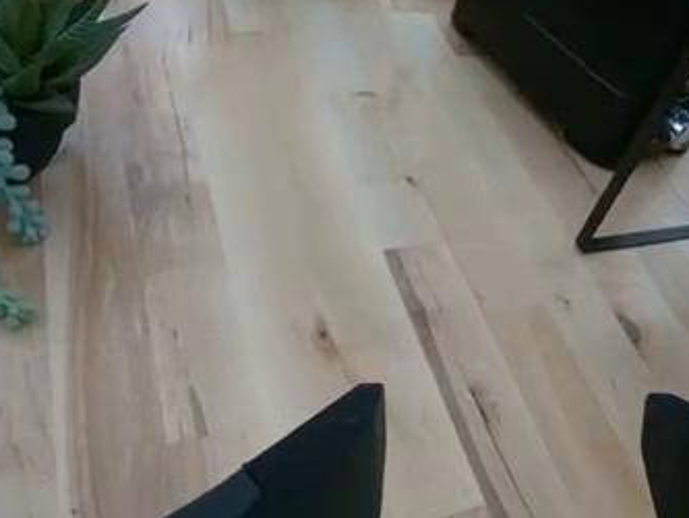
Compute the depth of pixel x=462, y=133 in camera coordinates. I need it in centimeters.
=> around 49.7 cm
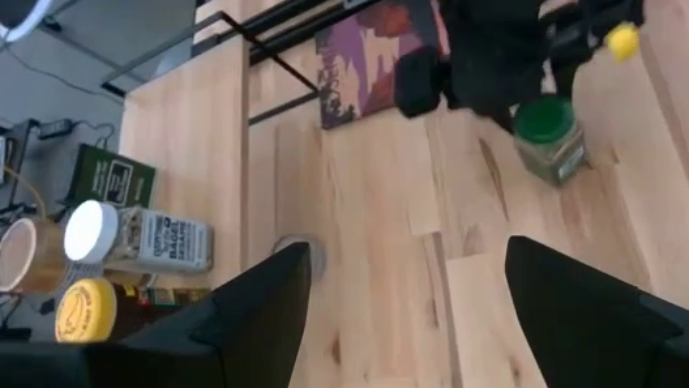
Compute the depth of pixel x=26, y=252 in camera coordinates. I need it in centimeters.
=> around 34.1 cm
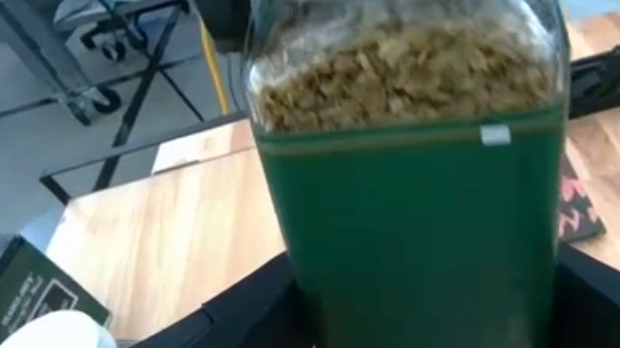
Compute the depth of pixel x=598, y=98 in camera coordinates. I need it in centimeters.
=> around 50.1 cm
